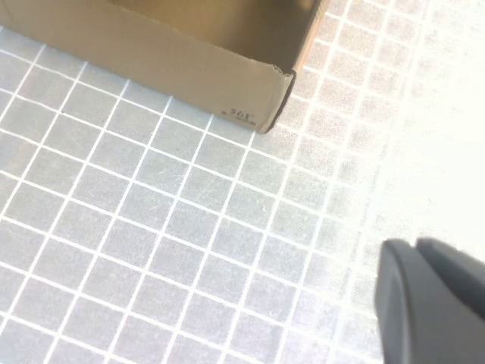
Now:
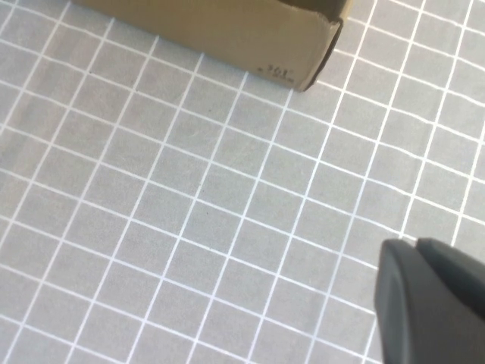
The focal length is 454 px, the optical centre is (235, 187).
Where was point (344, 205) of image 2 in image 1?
[303, 239]
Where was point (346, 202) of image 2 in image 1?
[305, 237]
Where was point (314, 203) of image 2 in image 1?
[275, 238]
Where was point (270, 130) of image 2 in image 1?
[233, 168]
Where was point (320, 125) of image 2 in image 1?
[281, 164]
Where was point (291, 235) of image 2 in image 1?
[253, 268]
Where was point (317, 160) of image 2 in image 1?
[278, 197]
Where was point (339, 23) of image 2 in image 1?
[292, 75]
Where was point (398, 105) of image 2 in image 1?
[352, 146]
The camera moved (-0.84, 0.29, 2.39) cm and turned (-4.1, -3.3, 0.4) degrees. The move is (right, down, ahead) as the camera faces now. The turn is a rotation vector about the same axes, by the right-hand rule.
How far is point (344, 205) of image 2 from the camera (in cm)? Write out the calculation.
Same point in image 1: (303, 239)
Lens distortion: small
Corrected for the turn = (303, 239) rotated by (4.1, 3.3, -0.4) degrees = (330, 206)
Shift in x = 330 − 344 = -14 px
Pixels from centre = 330 − 235 = 95 px
Depth = (focal length × move right − pixels from centre × move ahead) ÷ shift = (454 × (-0.84) − 95 × 2.39) ÷ (-14) = (-381.36 − 227.05) ÷ (-14) = -608.41 ÷ (-14) = 43.5 cm
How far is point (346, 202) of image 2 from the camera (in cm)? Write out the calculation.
Same point in image 1: (305, 237)
Lens distortion: small
Corrected for the turn = (305, 237) rotated by (4.1, 3.3, -0.4) degrees = (332, 204)
Shift in x = 332 − 346 = -14 px
Pixels from centre = 332 − 235 = 97 px
Depth = (focal length × move right − pixels from centre × move ahead) ÷ shift = (454 × (-0.84) − 97 × 2.39) ÷ (-14) = (-381.36 − 231.83) ÷ (-14) = -613.19 ÷ (-14) = 43.8 cm
